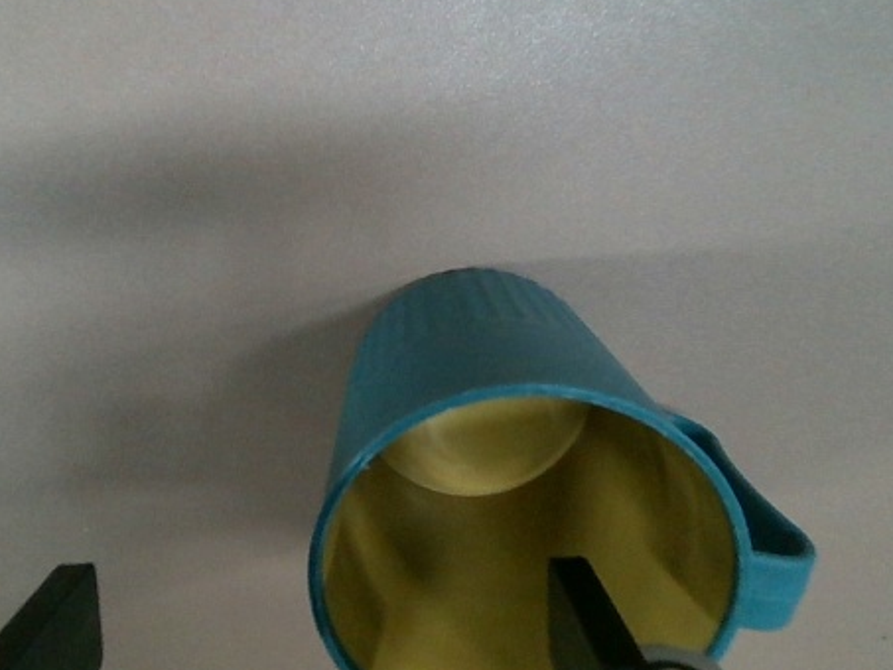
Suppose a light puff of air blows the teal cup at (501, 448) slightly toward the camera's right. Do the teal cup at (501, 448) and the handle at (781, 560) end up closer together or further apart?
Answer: Closer together.
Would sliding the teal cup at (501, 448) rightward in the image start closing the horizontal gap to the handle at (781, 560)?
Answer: Yes.
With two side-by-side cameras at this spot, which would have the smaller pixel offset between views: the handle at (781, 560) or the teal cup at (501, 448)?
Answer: The teal cup.
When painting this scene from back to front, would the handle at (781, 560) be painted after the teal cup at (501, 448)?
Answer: Yes.
